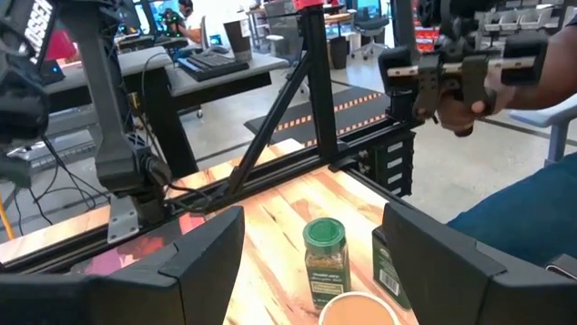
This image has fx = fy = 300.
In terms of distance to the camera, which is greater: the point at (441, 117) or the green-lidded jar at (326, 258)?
the point at (441, 117)
